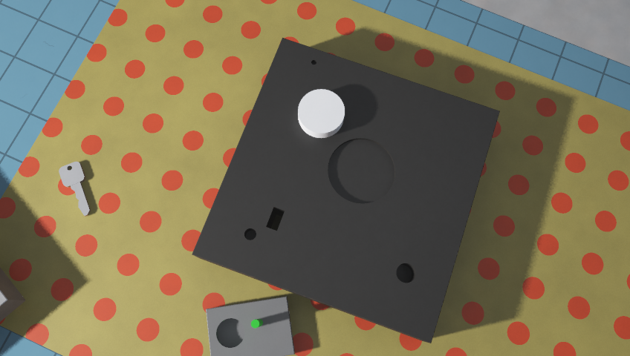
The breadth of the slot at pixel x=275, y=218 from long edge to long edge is 9 millimetres.
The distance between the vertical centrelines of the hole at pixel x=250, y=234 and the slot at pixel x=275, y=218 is 22 millimetres.
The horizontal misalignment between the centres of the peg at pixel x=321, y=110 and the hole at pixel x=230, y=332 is 183 millimetres.
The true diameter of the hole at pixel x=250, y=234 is 9 millimetres.
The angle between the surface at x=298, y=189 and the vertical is 90 deg.
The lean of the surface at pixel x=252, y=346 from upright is 90 deg.
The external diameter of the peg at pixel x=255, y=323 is 6 millimetres.
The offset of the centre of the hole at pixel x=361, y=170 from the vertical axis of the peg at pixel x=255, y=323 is 141 millimetres.
